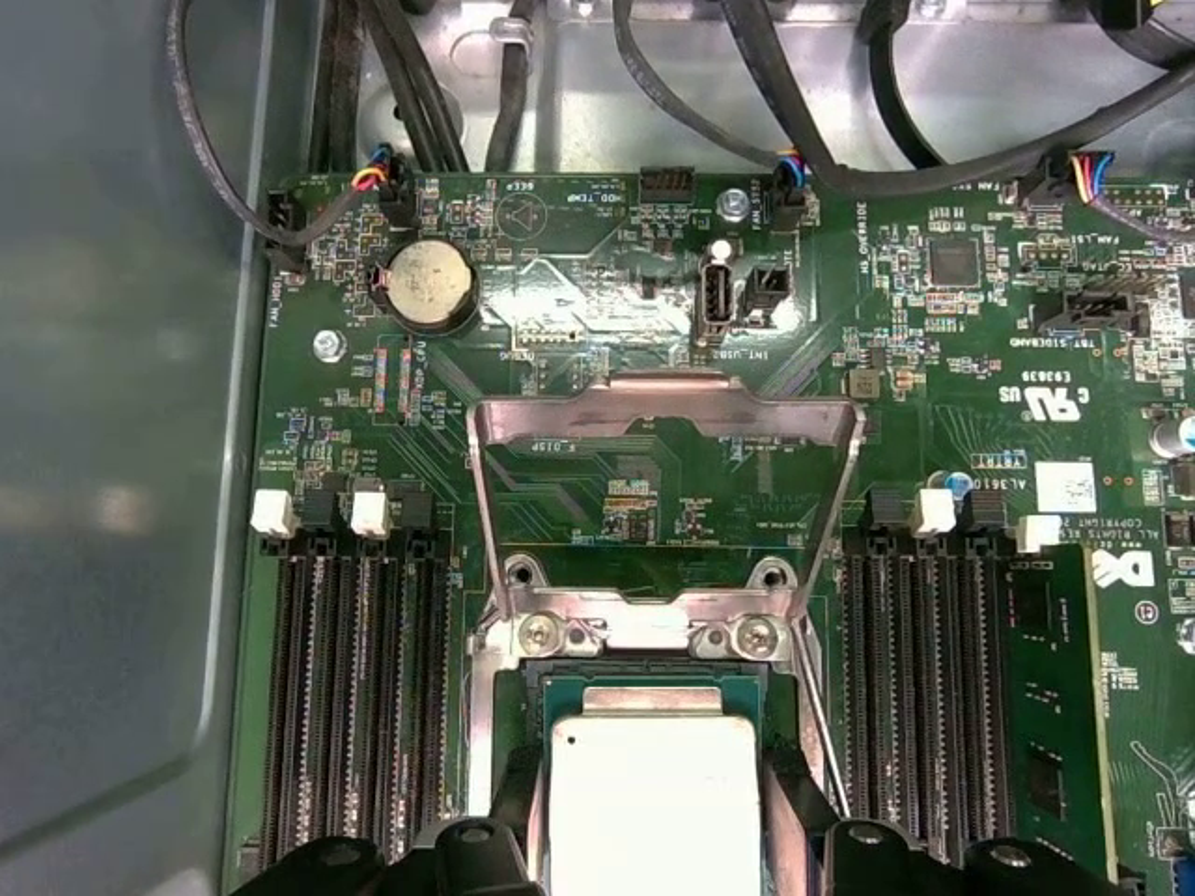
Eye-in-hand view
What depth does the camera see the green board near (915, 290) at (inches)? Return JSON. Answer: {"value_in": 6.8}
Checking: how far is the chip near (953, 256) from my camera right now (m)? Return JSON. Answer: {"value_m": 0.173}
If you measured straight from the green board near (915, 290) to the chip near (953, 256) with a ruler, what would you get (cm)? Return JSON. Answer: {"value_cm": 1.2}
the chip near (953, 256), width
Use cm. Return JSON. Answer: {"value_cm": 1.1}
